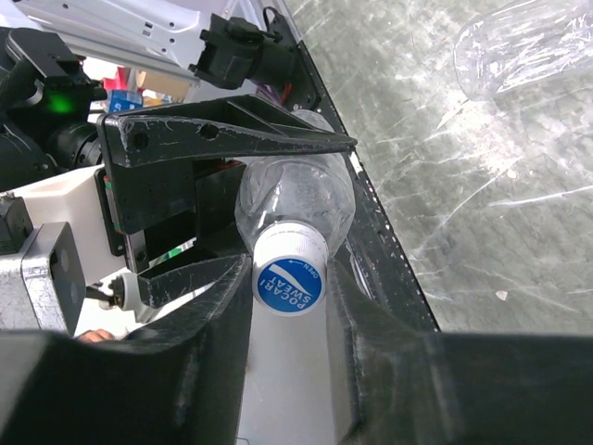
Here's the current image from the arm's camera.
Prompt: Find the distance between point (311, 233) and the camera. (in meters) No need to be exact. Just the number.
Response: 0.15

Prompt: For this image, is the camera closer to point (157, 163) or not, when compared with point (309, 55)?
Response: Yes.

Prompt: Estimate the distance that separates point (157, 163) and point (237, 50). (in meters) No need to be exact. Just the number.
Response: 0.34

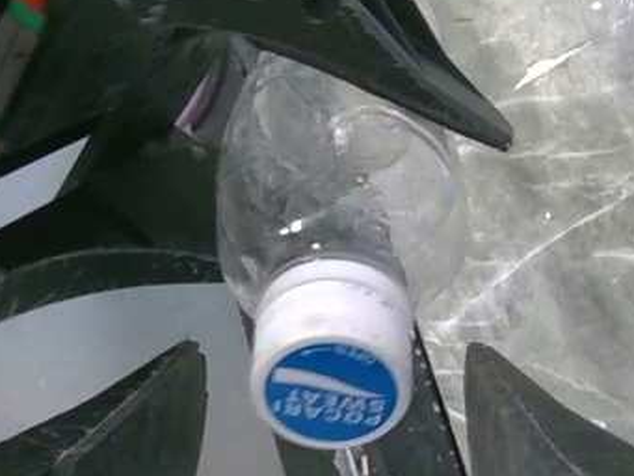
Prompt: Find the distance between point (250, 127) and the camera. (in meters) No need to be exact. Just the number.
Response: 0.18

Prompt: For this image, is the camera closer to point (147, 311) or not, when compared with point (201, 212)?
Response: No.

Prompt: Estimate the distance that separates point (201, 212) and point (491, 71). (in meters) No need to be exact. Just the number.
Response: 0.23

